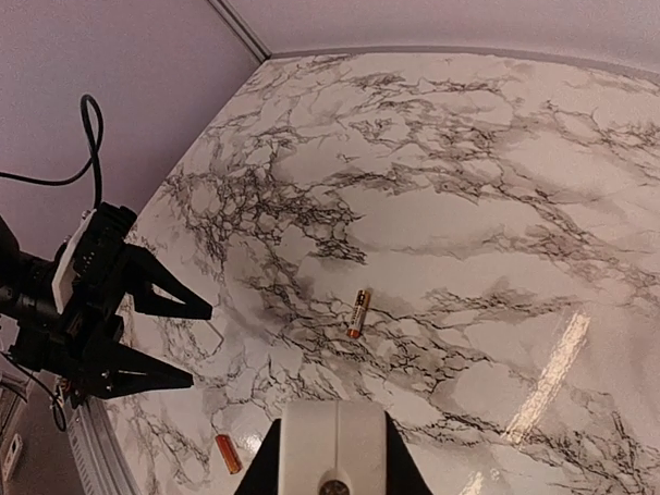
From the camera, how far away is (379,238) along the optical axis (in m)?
0.366

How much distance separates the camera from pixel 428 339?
0.289m

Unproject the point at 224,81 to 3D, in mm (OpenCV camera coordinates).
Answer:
(-248, -395, 806)

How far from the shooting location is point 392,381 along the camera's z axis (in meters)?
0.287

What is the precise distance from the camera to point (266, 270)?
0.427 metres

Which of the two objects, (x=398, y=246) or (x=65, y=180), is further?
(x=65, y=180)

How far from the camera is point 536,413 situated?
21.8 centimetres

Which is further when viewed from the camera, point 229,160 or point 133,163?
point 133,163

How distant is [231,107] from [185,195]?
0.760 ft

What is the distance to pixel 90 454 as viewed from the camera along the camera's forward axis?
0.428m

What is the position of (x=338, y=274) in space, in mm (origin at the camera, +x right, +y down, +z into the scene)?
(8, 27, 370)

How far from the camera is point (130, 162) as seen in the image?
0.719m

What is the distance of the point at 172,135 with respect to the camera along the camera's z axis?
76.6 centimetres

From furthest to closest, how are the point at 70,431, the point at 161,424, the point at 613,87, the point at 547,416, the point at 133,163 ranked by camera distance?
the point at 133,163
the point at 70,431
the point at 161,424
the point at 613,87
the point at 547,416

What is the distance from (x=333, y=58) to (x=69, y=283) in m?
0.572

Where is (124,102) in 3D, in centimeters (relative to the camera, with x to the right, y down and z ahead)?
(-43.1, -30.4, 66.8)

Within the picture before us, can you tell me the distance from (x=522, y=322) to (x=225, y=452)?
0.291m

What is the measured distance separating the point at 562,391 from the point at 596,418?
0.108ft

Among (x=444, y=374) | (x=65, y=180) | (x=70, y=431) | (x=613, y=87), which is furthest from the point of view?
(x=65, y=180)

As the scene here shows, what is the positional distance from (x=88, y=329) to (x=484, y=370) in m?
0.291

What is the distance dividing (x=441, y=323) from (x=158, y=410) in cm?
35.2

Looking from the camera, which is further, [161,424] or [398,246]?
[161,424]

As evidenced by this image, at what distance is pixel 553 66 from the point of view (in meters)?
0.352
